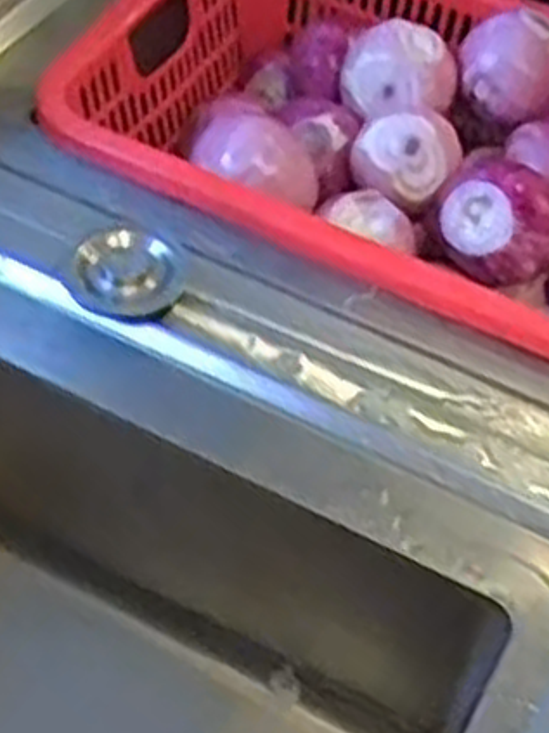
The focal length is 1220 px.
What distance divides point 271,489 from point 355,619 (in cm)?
12.7

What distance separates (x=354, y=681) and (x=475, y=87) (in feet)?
1.569

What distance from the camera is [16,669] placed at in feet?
2.868

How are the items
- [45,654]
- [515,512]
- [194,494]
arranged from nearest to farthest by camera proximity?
[515,512] < [194,494] < [45,654]

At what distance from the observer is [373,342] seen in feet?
2.588

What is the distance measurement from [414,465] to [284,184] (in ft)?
0.867

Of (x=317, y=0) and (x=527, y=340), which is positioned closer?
(x=527, y=340)

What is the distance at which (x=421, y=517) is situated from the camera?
71.3cm

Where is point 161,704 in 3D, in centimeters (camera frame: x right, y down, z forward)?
(-8.1, 24.2, 86.9)

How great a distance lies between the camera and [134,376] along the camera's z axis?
0.766 m

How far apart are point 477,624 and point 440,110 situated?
462 mm

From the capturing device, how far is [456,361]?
2.568 ft

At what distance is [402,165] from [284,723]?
422 mm

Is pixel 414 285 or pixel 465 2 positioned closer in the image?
pixel 414 285

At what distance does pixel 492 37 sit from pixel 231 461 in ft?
1.461

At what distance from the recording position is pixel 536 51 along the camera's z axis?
0.963 meters

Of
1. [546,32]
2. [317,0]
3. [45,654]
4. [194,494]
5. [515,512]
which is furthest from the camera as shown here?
[317,0]

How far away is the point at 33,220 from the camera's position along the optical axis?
0.851 metres

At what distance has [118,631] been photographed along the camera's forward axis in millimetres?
894

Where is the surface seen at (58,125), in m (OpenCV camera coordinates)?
(-0.160, -0.178, 0.908)

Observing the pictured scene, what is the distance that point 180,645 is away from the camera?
88.7 cm

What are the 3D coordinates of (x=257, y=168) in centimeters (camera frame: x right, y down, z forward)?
(-1.2, -14.2, 88.5)
